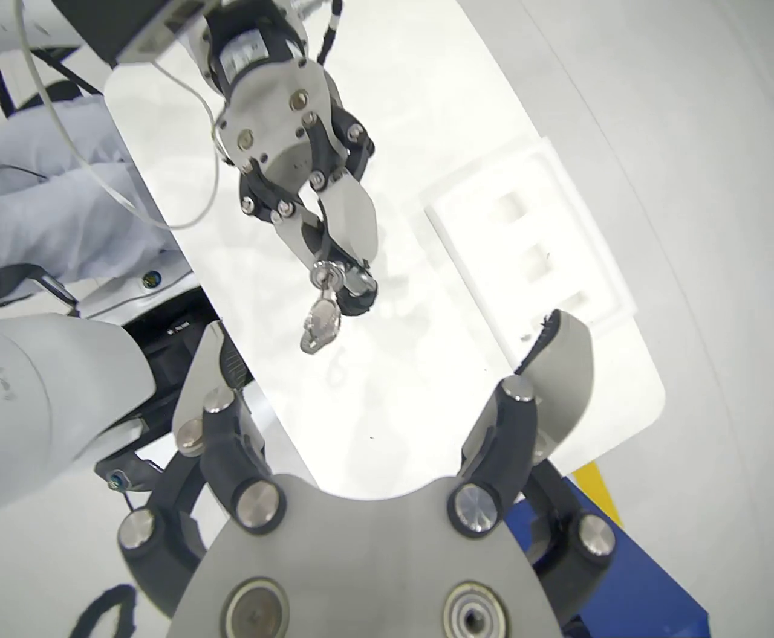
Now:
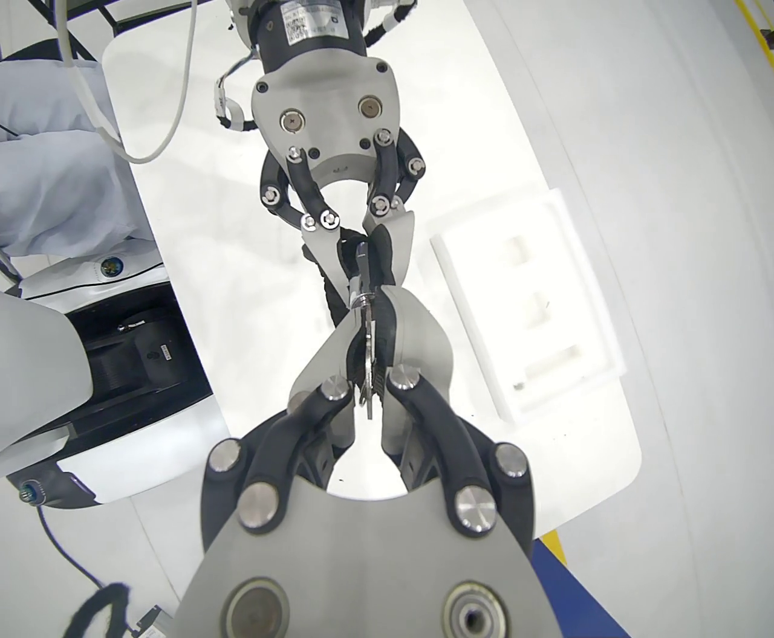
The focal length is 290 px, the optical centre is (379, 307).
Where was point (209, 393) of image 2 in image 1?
[251, 378]
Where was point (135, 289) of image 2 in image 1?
[175, 296]
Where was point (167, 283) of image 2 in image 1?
[199, 287]
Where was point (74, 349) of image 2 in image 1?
[132, 355]
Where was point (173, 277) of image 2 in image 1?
[203, 281]
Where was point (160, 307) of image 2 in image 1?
[198, 309]
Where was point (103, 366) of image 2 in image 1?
[161, 366]
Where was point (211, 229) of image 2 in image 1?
[227, 234]
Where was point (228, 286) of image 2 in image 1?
[250, 282]
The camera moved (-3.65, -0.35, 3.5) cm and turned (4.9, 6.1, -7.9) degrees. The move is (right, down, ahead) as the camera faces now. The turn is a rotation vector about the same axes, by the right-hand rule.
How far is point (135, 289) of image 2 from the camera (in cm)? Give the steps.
Match in image 1: (175, 296)
Lens distortion: small
With the camera's turn undone = (175, 296) rotated by (-4.9, -6.1, 7.9) degrees = (128, 288)
Disparity in x = 128 - 135 = -7 px, too small to triangulate
Depth by eye ~ 63.3 cm
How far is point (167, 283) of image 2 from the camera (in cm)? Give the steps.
Match in image 1: (199, 287)
Lens distortion: small
With the camera's turn undone = (199, 287) rotated by (-4.9, -6.1, 7.9) degrees = (158, 283)
Disparity in x = 158 - 167 = -9 px, too small to triangulate
Depth by eye ~ 65.0 cm
